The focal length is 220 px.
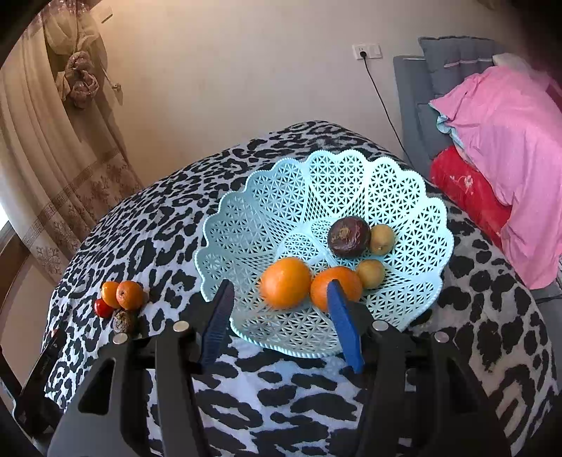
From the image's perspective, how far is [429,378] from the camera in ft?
0.154

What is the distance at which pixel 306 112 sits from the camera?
3.407 feet

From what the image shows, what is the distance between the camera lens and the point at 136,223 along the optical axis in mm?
377

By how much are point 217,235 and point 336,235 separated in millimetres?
112

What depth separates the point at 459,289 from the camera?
0.135m

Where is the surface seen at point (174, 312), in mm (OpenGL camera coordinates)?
(-116, -90, -207)

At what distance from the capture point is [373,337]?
0.226ft

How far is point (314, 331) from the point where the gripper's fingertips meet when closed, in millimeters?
43

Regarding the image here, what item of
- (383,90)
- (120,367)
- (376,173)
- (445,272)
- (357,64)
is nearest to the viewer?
(120,367)

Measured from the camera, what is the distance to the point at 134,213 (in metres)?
0.420

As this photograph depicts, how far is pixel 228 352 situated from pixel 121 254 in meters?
0.287

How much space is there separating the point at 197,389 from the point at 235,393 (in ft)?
0.119

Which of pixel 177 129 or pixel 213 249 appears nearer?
pixel 213 249

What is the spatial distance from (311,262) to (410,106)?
4.168ft

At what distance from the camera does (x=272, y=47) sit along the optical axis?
2.629 feet

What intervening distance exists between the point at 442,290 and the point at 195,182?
1.472 ft

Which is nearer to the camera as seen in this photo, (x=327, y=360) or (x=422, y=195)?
(x=327, y=360)

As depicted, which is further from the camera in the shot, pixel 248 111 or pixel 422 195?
pixel 248 111

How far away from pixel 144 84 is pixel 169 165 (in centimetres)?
52.8

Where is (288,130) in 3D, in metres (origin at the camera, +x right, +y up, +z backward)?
(0.024, 0.241, -0.479)

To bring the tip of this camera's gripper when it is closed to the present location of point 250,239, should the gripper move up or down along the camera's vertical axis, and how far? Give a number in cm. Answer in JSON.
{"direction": "up", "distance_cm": 2.8}

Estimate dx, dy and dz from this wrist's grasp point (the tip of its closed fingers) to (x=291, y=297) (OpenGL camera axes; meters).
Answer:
(0.009, -0.014, -0.027)

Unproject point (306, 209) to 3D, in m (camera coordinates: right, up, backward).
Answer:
(0.033, 0.025, -0.254)

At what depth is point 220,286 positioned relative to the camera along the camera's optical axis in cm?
10.3

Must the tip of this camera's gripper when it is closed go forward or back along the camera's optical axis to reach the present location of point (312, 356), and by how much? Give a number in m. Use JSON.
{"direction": "back", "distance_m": 0.032}

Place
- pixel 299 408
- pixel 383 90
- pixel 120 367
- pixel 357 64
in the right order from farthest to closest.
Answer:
pixel 383 90, pixel 357 64, pixel 299 408, pixel 120 367

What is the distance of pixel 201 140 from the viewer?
1075 mm
